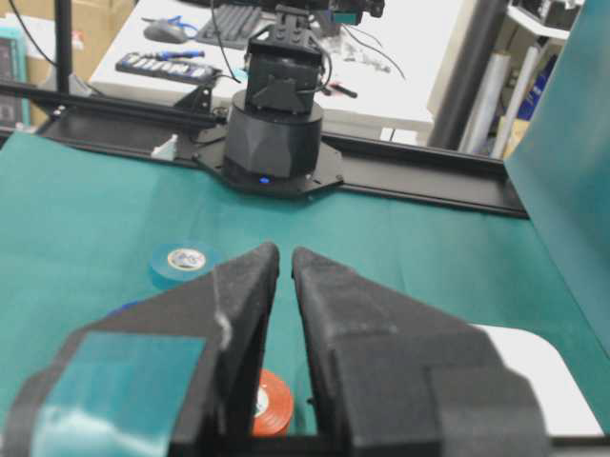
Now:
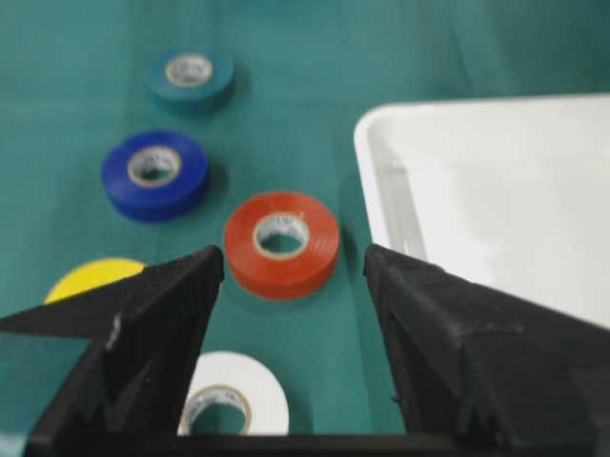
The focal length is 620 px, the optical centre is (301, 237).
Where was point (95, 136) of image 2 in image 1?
[98, 297]
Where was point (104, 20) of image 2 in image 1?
[120, 211]
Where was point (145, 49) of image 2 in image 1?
[150, 238]
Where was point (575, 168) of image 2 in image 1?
hidden
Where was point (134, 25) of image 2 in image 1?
[144, 219]
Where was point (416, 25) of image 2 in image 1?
[371, 257]
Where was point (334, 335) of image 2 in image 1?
out of view
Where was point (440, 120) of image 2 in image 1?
hidden
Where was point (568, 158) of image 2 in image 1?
hidden
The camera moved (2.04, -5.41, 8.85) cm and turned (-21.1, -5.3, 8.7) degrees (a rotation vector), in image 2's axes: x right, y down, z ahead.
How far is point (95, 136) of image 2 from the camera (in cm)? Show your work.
Same point in image 1: (98, 297)
Lens distortion: small
With the camera's turn undone = (98, 297) rotated by (21.1, 5.3, -8.7) degrees = (150, 93)
Disparity in x = 150 − 95 = 55 px
Pixels from centre = 150 − 301 = -151 px
Depth = (focal length × move right − pixels from centre × move ahead) / disparity = (620 × 2.04 − (-151) × 8.85) / 55 = (1264.8 − (-1336.35)) / 55 = 2601.15 / 55 = 47.3 cm
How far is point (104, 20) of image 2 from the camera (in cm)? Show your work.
Same point in image 1: (120, 211)
Lens distortion: small
With the camera's turn undone = (120, 211) rotated by (21.1, 5.3, -8.7) degrees = (149, -2)
Disparity in x = 149 − 104 = 45 px
Pixels from centre = 149 − 301 = -152 px
Depth = (focal length × move right − pixels from centre × move ahead) / disparity = (620 × 2.04 − (-152) × 8.85) / 45 = (1264.8 − (-1345.2)) / 45 = 2610 / 45 = 58.0 cm
